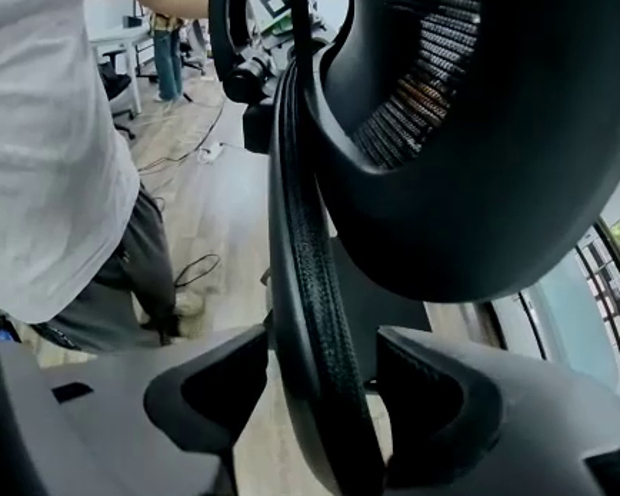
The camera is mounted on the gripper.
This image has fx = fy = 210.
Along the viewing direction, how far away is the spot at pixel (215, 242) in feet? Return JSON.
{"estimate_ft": 4.2}
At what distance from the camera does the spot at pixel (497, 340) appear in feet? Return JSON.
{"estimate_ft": 4.6}
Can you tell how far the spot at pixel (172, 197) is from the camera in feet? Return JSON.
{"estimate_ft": 4.4}
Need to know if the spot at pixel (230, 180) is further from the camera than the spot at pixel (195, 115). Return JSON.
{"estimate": false}
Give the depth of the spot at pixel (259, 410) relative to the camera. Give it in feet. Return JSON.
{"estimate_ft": 3.0}
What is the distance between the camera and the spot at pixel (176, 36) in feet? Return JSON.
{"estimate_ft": 4.7}
